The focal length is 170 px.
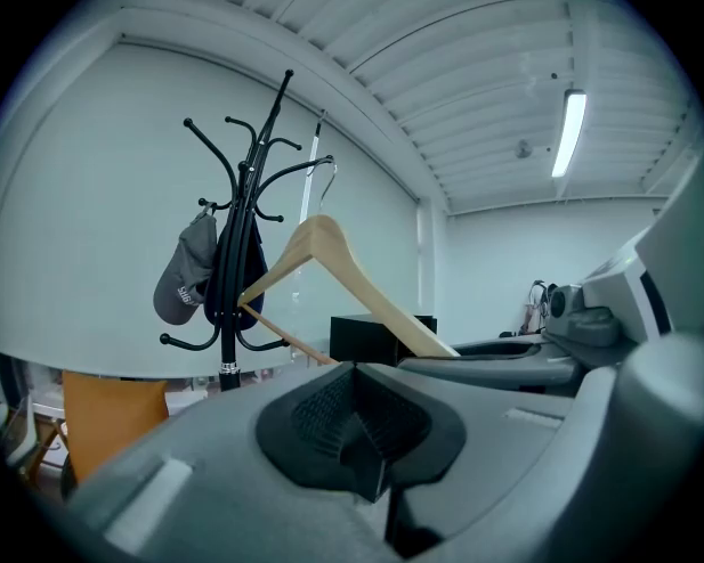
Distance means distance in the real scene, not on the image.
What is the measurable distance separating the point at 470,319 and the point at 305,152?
3.254 m

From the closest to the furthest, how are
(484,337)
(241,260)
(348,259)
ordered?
(348,259), (241,260), (484,337)

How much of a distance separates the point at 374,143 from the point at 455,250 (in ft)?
7.677

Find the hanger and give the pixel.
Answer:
[331,266]

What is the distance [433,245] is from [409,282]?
66.8cm

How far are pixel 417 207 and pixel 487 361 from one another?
267.0cm

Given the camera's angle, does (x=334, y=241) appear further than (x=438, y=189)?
No

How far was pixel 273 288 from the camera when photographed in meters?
0.839

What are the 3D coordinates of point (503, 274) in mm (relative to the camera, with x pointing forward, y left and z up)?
(2359, -2576, 125)

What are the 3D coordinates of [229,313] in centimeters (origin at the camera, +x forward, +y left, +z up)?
(32.5, 26.4, -7.1)

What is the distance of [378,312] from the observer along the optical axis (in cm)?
13.0

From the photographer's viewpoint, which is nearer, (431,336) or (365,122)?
(431,336)

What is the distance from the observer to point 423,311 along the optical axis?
2.141 m

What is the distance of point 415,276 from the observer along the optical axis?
215.3cm

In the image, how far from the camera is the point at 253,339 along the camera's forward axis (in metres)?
0.751

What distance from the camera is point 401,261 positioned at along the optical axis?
185.5 centimetres

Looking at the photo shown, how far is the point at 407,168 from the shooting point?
179.2 cm

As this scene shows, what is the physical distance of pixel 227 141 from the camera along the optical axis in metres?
0.633
